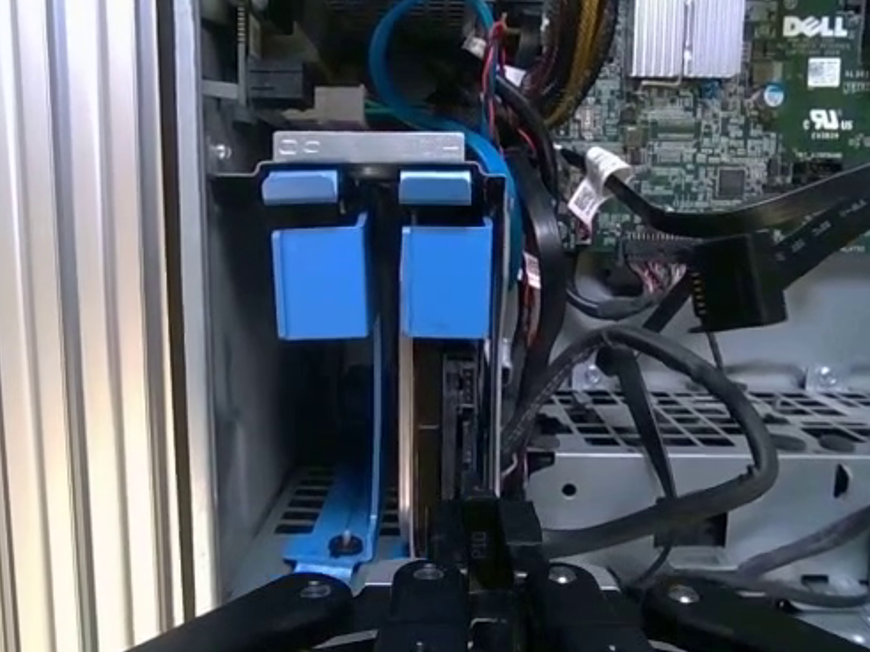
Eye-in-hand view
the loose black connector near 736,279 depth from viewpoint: 10.4 cm
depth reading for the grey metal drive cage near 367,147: 16.0 cm
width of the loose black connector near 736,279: 1.3 cm
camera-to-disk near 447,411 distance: 17.3 cm
